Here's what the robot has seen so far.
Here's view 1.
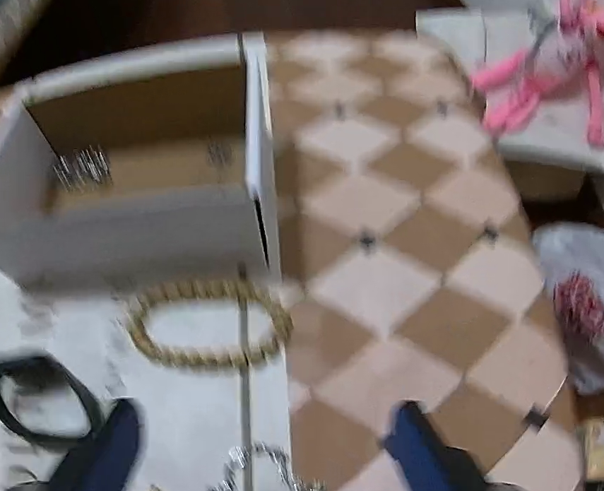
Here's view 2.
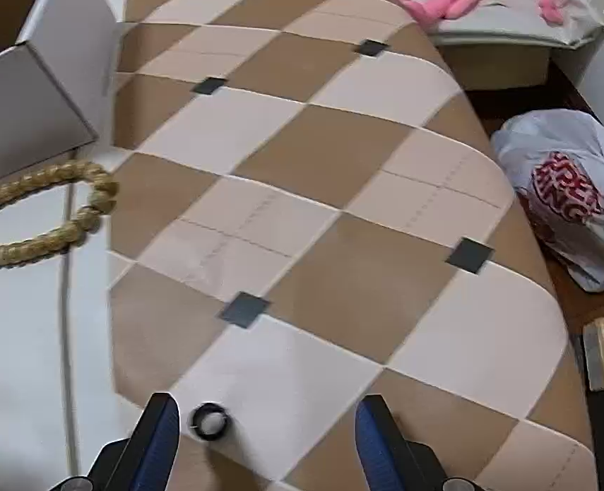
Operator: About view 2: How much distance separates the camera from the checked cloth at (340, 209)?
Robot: It's 167 mm away.
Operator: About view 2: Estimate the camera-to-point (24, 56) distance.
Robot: I'd estimate 144 mm.
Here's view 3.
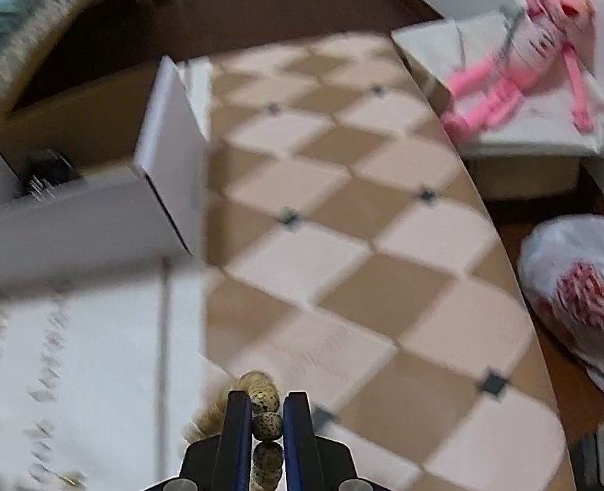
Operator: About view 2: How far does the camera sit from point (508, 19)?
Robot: Roughly 588 mm.
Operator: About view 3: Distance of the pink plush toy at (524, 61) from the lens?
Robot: Close to 674 mm.
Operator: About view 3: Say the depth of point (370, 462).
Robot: Roughly 171 mm.
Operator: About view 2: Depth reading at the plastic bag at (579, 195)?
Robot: The plastic bag at (579, 195) sits about 458 mm away.
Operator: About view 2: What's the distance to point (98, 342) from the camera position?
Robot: Looks like 154 mm.
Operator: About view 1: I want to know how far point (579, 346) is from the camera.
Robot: Close to 568 mm.
